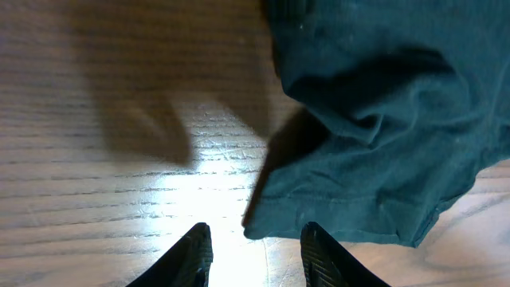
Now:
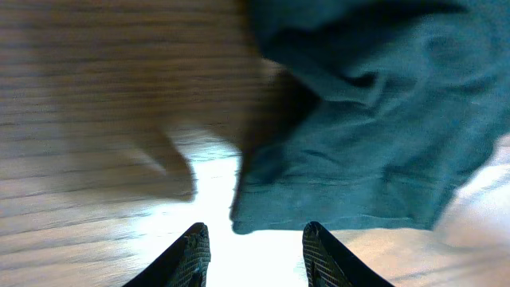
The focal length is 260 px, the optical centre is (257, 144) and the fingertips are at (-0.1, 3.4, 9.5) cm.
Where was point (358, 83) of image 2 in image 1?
[361, 124]
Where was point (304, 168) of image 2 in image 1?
[311, 186]
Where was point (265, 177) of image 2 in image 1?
[277, 192]
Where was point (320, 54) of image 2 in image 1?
[335, 98]
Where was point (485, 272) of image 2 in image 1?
out of view
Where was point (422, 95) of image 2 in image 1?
[414, 132]
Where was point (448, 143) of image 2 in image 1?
[433, 173]
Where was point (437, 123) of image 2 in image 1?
[425, 156]
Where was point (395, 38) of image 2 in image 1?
[393, 90]
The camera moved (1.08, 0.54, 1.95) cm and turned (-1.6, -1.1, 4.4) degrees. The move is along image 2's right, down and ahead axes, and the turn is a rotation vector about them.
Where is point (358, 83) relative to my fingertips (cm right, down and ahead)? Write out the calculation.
Match in image 1: (361, 124)
Lens distortion: small
Without the rotation = (361, 124) rotated by (1.6, 1.1, -4.4) degrees = (365, 108)
Parallax in y = 108 - 83 = 25 px
Pixels from centre = 108 - 144 = -36 px
Depth = (focal length · move down - pixels from centre · move ahead) / parallax = (260 · 0.54 - (-36) · 1.95) / 25 = (140.4 - (-70.2)) / 25 = 210.6 / 25 = 8.4 cm
Right of the camera = (x - centre x) · depth / focal length = (358 - 257) · 8.4 / 260 = 3.3 cm
Down from the camera = (y - centre y) · depth / focal length = (83 - 144) · 8.4 / 260 = -2.0 cm
From the fingertips = (right, down, depth) - fingertips = (3.3, -2.0, 8.4) - (-0.1, 3.4, 9.5) = (3.4, -5.4, -1.1) cm
Between the fingers? no
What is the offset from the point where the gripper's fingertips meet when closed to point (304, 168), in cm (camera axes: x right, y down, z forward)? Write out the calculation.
Match in image 1: (311, 186)
Lens distortion: small
Without the rotation = (311, 186) rotated by (1.6, 1.1, -4.4) degrees = (319, 174)
Parallax in x = 319 - 304 = 15 px
Pixels from centre = 319 - 257 = 62 px
Depth = (focal length · move right - pixels from centre · move ahead) / parallax = (260 · 1.08 - 62 · 1.95) / 15 = (280.8 - 120.9) / 15 = 159.9 / 15 = 10.7 cm
Right of the camera = (x - centre x) · depth / focal length = (304 - 257) · 10.7 / 260 = 1.9 cm
Down from the camera = (y - centre y) · depth / focal length = (168 - 144) · 10.7 / 260 = 1.0 cm
From the fingertips = (right, down, depth) - fingertips = (1.9, 1.0, 10.7) - (-0.1, 3.4, 9.5) = (2.0, -2.4, 1.2) cm
Between the fingers? no
